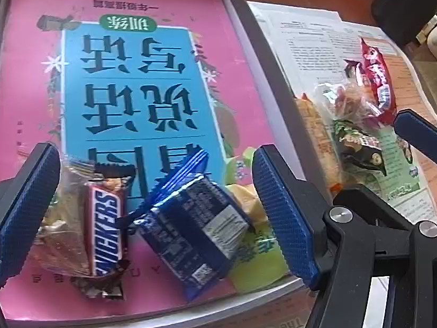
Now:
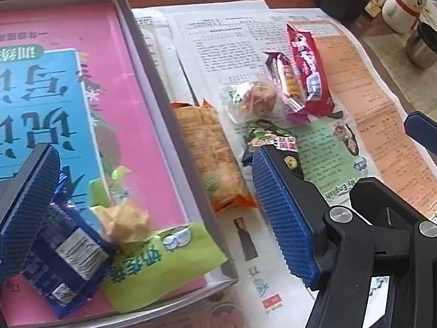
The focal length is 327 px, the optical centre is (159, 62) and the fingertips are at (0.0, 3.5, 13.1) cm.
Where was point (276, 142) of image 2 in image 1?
[364, 140]
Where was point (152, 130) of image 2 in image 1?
[266, 117]
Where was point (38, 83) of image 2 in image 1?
[155, 57]
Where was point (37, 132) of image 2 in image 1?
[159, 106]
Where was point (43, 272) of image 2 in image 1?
[185, 253]
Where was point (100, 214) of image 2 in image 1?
[237, 193]
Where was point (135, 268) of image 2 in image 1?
[267, 246]
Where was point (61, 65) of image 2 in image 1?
[175, 43]
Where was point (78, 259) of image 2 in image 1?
[224, 238]
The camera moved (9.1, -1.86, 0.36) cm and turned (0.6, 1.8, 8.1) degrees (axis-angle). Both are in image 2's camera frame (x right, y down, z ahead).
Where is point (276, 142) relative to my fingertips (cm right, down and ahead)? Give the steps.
Same point in image 1: (364, 140)
Lens distortion: too large to triangulate
Estimated depth ≈ 24.8 cm
Right of the camera ≈ 9.5 cm
Down from the camera ≈ 6.5 cm
From the fingertips = (right, down, depth) − fingertips = (9.5, 6.5, 24.8) − (0.0, 3.5, 13.1) = (9.5, 3.0, 11.7) cm
Is that point where the fingertips would close? no
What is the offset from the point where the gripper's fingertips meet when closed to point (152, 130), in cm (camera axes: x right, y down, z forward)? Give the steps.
Same point in image 1: (266, 117)
Lens distortion: small
Corrected for the turn = (266, 117) rotated by (-0.6, -1.8, -8.1) degrees = (262, 105)
Disparity in x = 262 − 152 = 110 px
Pixels from centre = 262 − 159 = 103 px
Depth = (focal length × move right − pixels from centre × move ahead) / disparity = (327 × 9.1 − 103 × 0.36) / 110 = (2975.7 − 37.08) / 110 = 2938.62 / 110 = 26.7 cm
Right of the camera = (x − centre x) × depth / focal length = (152 − 159) × 26.7 / 327 = -0.6 cm
Down from the camera = (y − centre y) × depth / focal length = (130 − 62) × 26.7 / 327 = 5.6 cm
From the fingertips = (right, down, depth) − fingertips = (-0.6, 5.6, 26.7) − (0.0, 3.5, 13.1) = (-0.6, 2.1, 13.6) cm
Is that point where the fingertips would close? no
